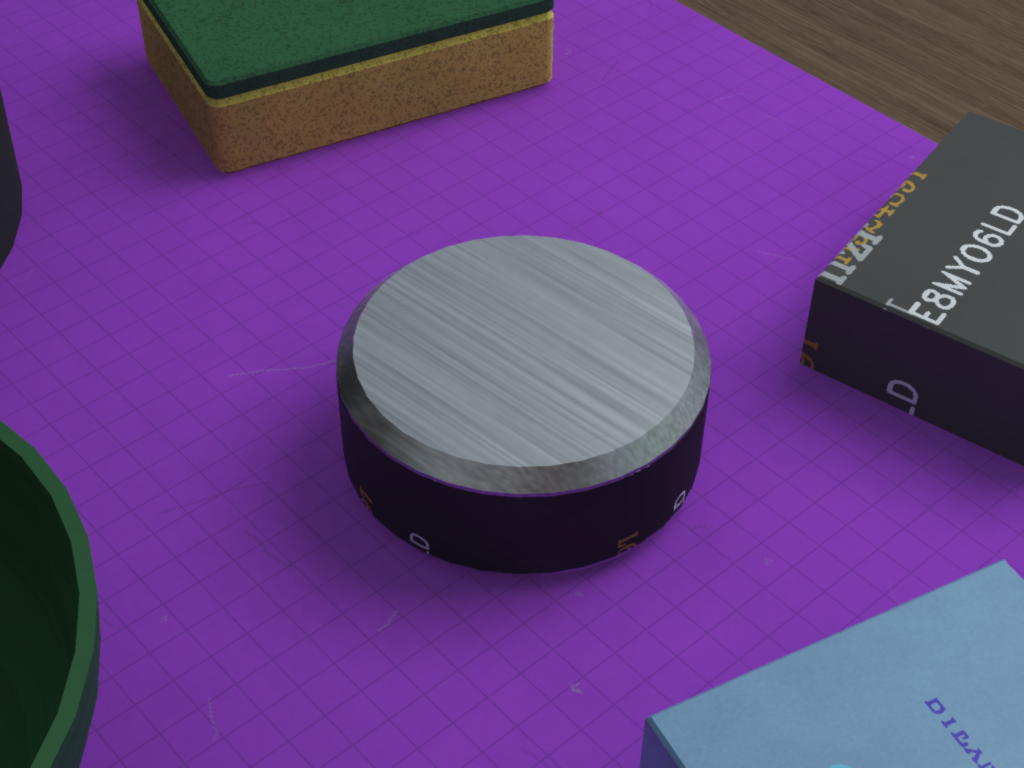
Estimate depth: the can at (522, 404). I need it in cm. Digits only.
34.2
For this image, determine the depth of pixel (607, 577). I need it in cm. Digits only.
35.2
distance camera pixel (945, 586)
I need it in cm. Digits only.
31.8
the depth at pixel (835, 764), in cm? Digits only.
28.8
Range to pixel (157, 21), in cm? Digits only.
46.7
Could you work out the distance between the can at (522, 404) and pixel (607, 577), in cm? Digits only.
4.4
